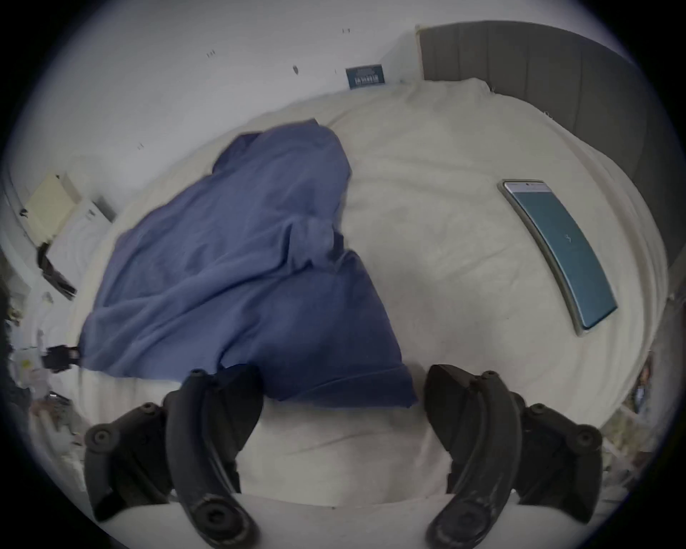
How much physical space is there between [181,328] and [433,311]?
0.244m

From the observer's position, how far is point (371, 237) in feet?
0.493

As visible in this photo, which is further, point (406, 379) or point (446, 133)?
point (446, 133)

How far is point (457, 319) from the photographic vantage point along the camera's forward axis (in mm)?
106

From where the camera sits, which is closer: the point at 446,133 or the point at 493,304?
the point at 493,304

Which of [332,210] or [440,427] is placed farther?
[332,210]

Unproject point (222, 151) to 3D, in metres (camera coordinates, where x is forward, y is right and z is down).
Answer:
(0.286, -0.221, -0.226)

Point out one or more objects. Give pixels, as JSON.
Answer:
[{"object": "phone", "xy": [561, 249]}]

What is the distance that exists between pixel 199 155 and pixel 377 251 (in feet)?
2.670

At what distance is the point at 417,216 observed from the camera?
152 mm

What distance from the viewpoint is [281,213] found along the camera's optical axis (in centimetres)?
17.0

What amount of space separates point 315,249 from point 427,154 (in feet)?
0.568

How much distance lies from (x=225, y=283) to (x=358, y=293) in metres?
0.144

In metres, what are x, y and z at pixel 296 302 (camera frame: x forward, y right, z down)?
(0.175, -0.041, 0.024)

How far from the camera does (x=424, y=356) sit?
100mm

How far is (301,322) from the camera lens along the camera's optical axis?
0.166 m

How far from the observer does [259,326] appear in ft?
0.561

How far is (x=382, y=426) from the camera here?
0.281ft
